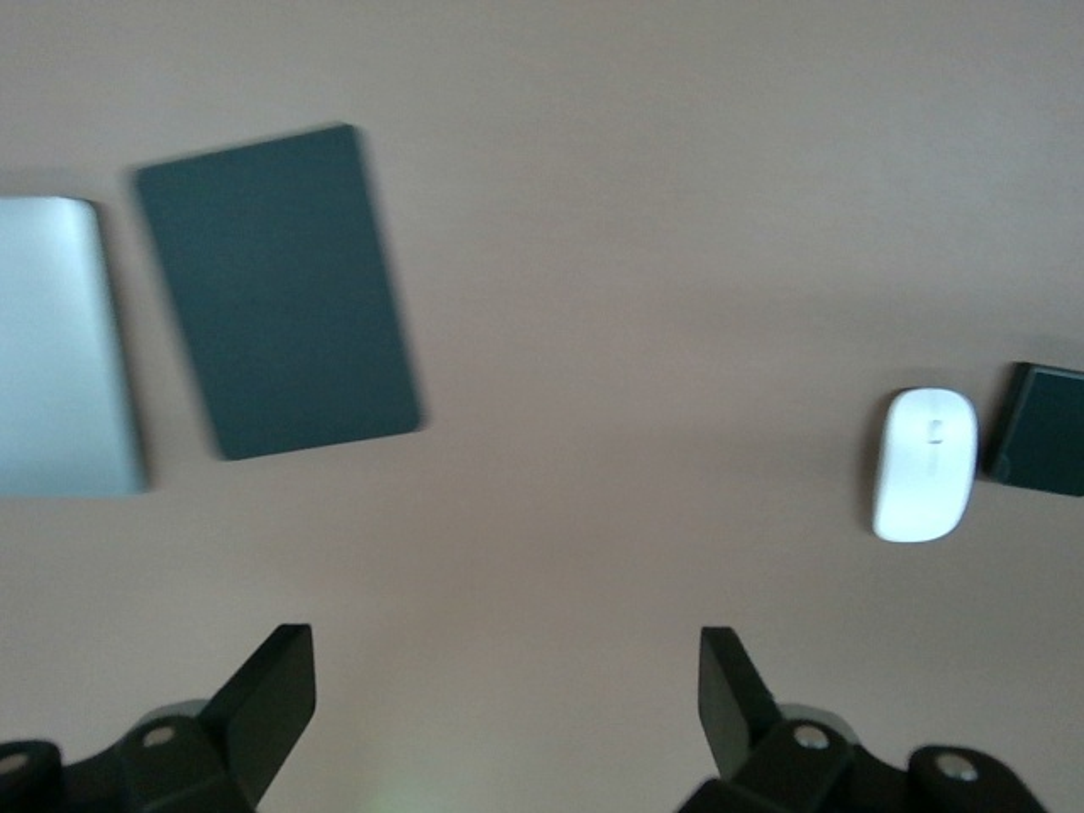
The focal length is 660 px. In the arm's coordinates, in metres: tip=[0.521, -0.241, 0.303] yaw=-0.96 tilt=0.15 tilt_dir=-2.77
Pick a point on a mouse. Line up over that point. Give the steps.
Mouse: pixel (925, 461)
Going straight down, the gripper lands at: (547, 400)
Offset right in the picture ≈ 0.256 m
Offset up in the picture ≈ -0.041 m
Picture right, in the arm's axes = (cos(yaw), sin(yaw)) = (cos(-0.96), sin(-0.96)) = (0.574, -0.819)
Picture up, in the arm's axes = (-sin(yaw), cos(yaw)) = (0.819, 0.574)
Move = offset right · picture right + offset up · picture up = 0.256 · (0.574, -0.819) + (-0.041) · (0.819, 0.574) = (0.113, -0.233) m
Goal = tip + move = (0.521, -0.241) + (0.113, -0.233) = (0.634, -0.474) m
Distance to move = √(0.113² + (-0.233)²) = 0.259 m
Lined up already (within 0.02 m)? 0.259 ≥ 0.02, so no
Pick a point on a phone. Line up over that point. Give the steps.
Phone: pixel (1039, 429)
Going straight down, the gripper lands at: (547, 400)
Offset right in the picture ≈ 0.335 m
Offset up in the picture ≈ -0.021 m
Picture right, in the arm's axes = (cos(yaw), sin(yaw)) = (cos(-0.96), sin(-0.96)) = (0.574, -0.819)
Picture up, in the arm's axes = (-sin(yaw), cos(yaw)) = (0.819, 0.574)
Move = offset right · picture right + offset up · picture up = 0.335 · (0.574, -0.819) + (-0.021) · (0.819, 0.574) = (0.175, -0.286) m
Goal = tip + move = (0.521, -0.241) + (0.175, -0.286) = (0.696, -0.527) m
Distance to move = √(0.175² + (-0.286)²) = 0.335 m
Lined up already (within 0.02 m)? 0.335 ≥ 0.02, so no
